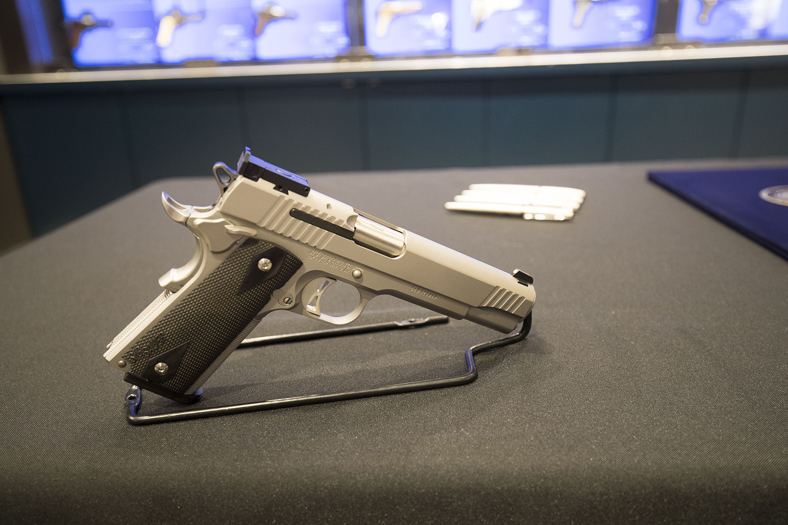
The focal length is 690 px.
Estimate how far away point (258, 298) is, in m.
0.375
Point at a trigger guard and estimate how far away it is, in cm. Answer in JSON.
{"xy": [348, 315], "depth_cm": 39.8}
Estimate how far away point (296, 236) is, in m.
0.369
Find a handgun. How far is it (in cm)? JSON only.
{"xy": [293, 274], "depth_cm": 37.9}
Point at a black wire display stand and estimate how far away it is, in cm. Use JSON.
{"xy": [333, 396], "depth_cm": 38.0}
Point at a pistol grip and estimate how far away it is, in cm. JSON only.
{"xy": [209, 320], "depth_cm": 36.7}
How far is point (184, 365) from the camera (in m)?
0.369
